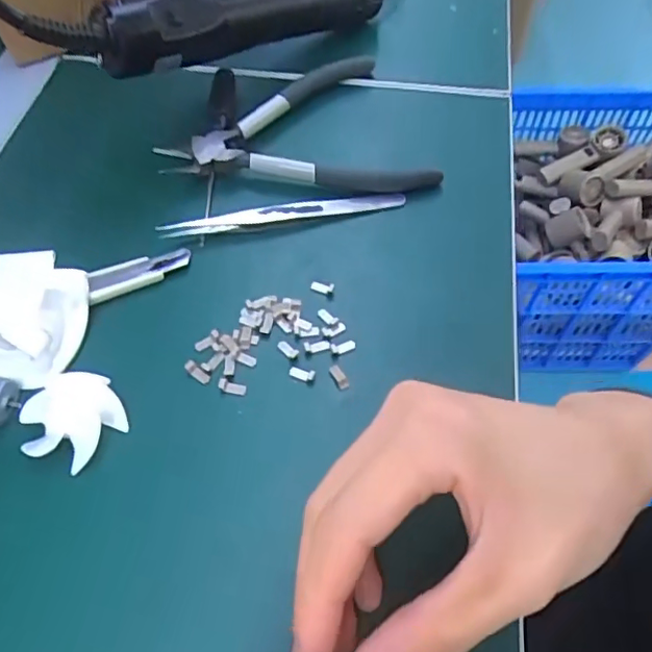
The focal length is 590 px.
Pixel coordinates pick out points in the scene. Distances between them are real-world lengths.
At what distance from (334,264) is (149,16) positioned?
0.152m

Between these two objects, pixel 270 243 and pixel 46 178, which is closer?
pixel 270 243

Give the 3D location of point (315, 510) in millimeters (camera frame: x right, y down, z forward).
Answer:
(-3, 57, 181)

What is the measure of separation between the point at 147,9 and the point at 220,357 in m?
0.175

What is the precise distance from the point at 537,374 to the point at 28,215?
2.750 feet

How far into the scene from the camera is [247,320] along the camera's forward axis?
0.281m

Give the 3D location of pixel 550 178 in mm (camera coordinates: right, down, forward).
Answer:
(388, -255, 1016)

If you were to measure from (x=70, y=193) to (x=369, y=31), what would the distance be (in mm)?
236

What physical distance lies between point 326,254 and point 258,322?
0.166 feet

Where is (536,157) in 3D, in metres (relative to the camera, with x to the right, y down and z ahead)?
(0.375, -0.299, 1.045)

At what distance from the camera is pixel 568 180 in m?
1.011

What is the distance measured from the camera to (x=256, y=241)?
307 millimetres

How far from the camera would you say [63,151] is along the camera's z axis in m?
0.393

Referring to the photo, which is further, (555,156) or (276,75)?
(555,156)

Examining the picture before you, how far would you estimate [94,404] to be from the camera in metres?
0.251

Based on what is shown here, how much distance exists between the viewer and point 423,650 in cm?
16.9

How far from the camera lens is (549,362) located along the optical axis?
103.7 centimetres

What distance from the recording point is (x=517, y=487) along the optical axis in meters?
0.175

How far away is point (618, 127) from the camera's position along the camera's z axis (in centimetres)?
100.4

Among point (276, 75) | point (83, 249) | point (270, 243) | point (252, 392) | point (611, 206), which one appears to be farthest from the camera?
point (611, 206)

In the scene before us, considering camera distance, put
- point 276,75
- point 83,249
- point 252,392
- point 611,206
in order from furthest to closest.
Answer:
point 611,206, point 83,249, point 276,75, point 252,392

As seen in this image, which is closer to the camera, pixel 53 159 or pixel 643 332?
pixel 53 159

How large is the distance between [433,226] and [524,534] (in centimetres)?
18.5
